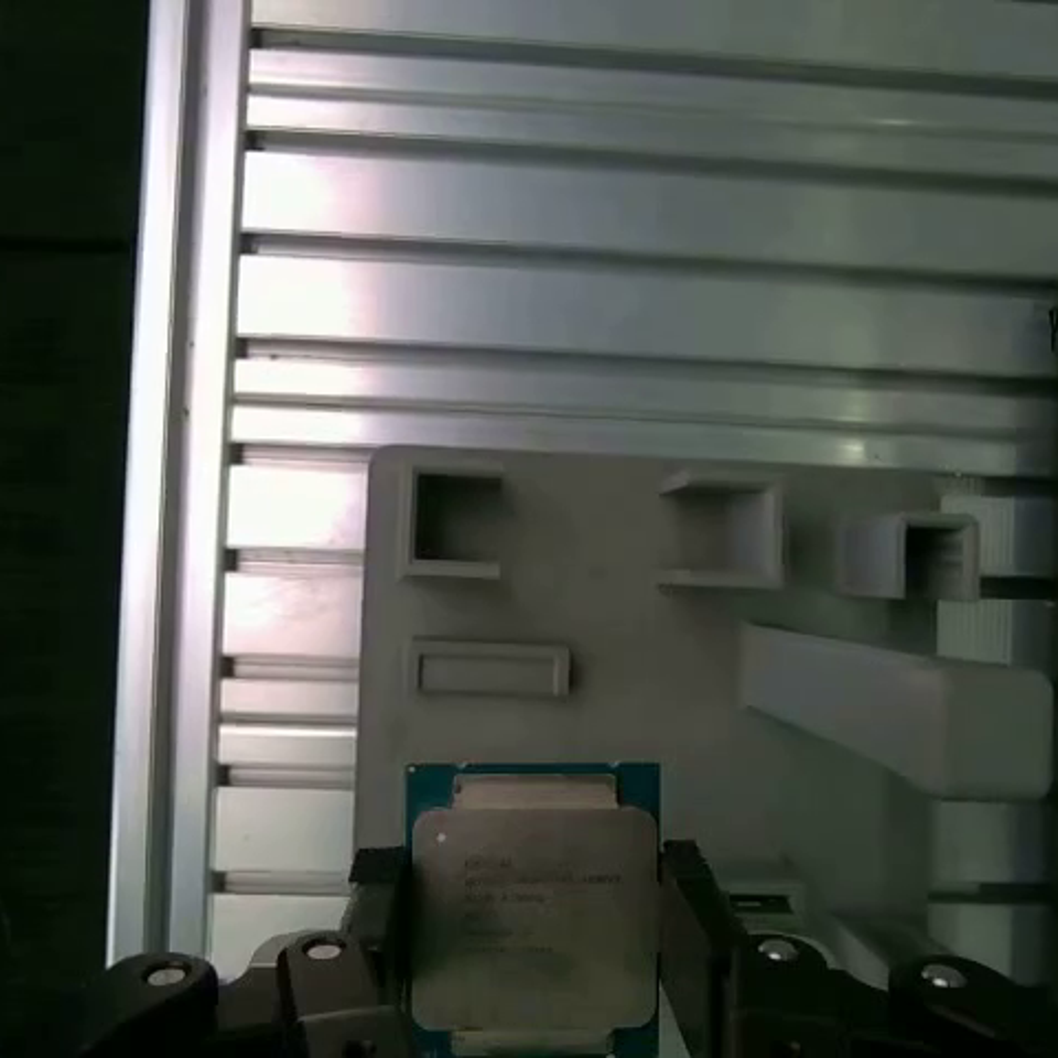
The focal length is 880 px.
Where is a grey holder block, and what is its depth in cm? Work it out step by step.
Pixel: (895, 556)
Edges: (838, 553), (977, 557)
Size in the image = √((977 − 838)² + (557 − 553)²) = 139 px
True size ≈ 4.7 cm
Distance from the camera = focal length × true size ÷ size in the image = 880 × 4.7 ÷ 139 = 29.8 cm
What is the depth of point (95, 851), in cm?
113.0
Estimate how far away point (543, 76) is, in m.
0.337
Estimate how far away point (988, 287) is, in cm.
34.6
